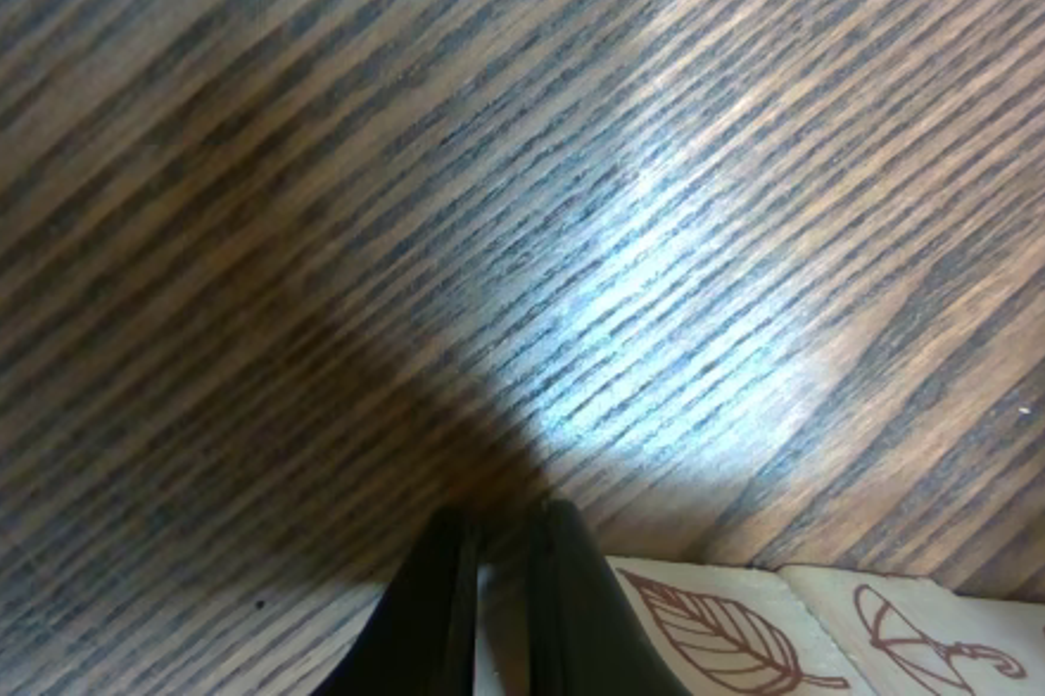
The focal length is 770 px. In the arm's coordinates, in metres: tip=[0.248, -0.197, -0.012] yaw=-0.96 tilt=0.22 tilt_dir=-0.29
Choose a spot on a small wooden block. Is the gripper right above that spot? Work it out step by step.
Small wooden block: pixel (742, 644)
Spot straight below the gripper: (480, 536)
Offset right in the picture ≈ 0.029 m
Offset up in the picture ≈ -0.007 m
Picture right, in the arm's axes = (cos(yaw), sin(yaw)) = (cos(-0.96), sin(-0.96)) = (0.574, -0.819)
Picture up, in the arm's axes = (-sin(yaw), cos(yaw)) = (0.819, 0.574)
Move = offset right × picture right + offset up × picture up = 0.029 × (0.574, -0.819) + (-0.007) × (0.819, 0.574) = (0.011, -0.028) m
New position = tip + move = (0.248, -0.197) + (0.011, -0.028) = (0.259, -0.225) m
Distance to move = √(0.011² + (-0.028)²) = 0.030 m
Lined up (within 0.02 m)? 0.030 ≥ 0.02, so no
